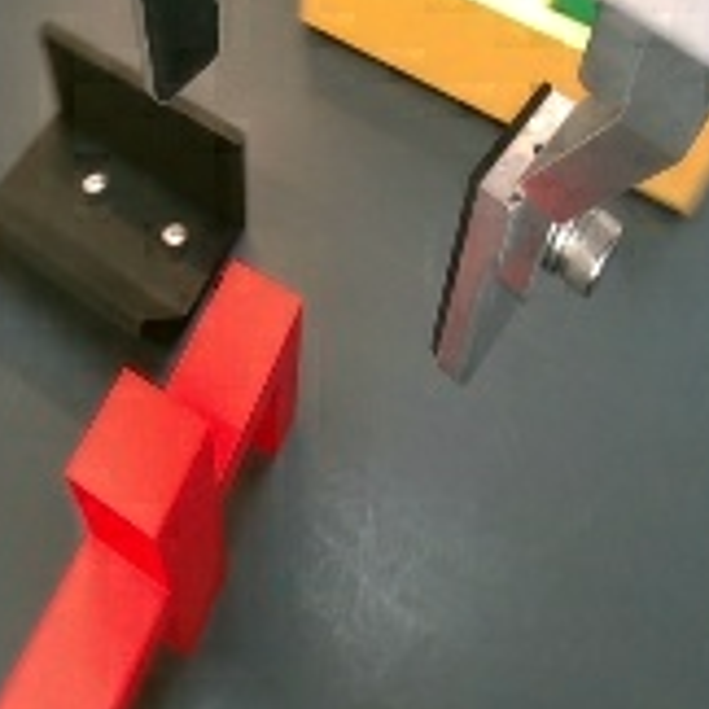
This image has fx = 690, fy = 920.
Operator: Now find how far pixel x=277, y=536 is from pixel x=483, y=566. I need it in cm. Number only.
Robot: 8.5
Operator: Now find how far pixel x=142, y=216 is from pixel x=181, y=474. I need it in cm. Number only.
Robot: 17.9
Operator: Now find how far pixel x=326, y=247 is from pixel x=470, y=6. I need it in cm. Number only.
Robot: 12.1
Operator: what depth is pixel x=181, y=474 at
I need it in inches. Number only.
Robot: 7.3
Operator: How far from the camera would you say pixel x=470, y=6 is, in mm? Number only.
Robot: 359
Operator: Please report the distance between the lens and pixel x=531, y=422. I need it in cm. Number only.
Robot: 32.1
